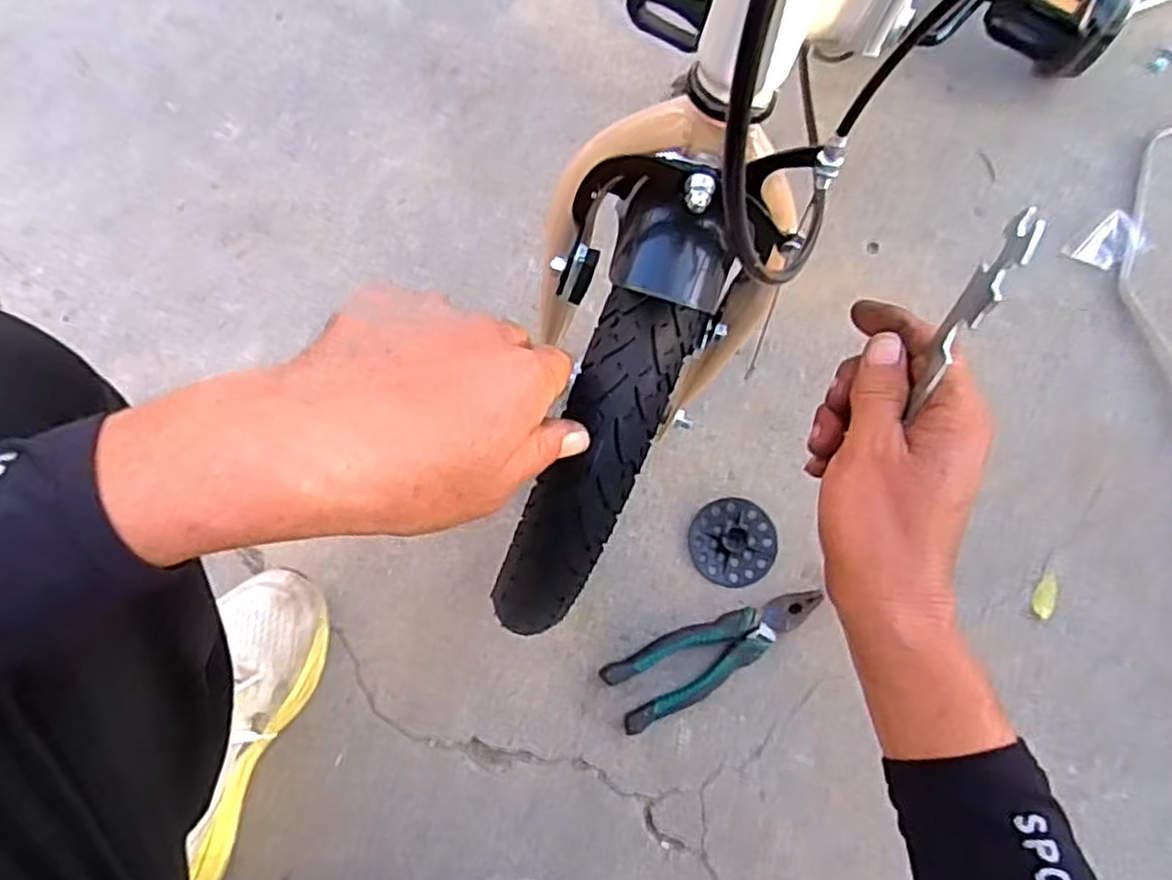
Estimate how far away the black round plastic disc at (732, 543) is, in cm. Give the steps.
Edge pixels: (733, 497), (733, 589)
True span across the line of sight: about 8.0 cm
Span in pixels = 589 - 497 = 92 px
Focal length: about 760 px
Depth = focal length * true span / span in pixels = 760 * 8.0 / 92 = 66.1 cm
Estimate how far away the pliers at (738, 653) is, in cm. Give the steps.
Edge pixels: (625, 732), (822, 592)
True span across the line of sight: about 19.9 cm
Span in pixels = sqrt((822 - 625)^2 + (732 - 592)^2) = 242 px
Depth = focal length * true span / span in pixels = 760 * 19.9 / 242 = 62.5 cm
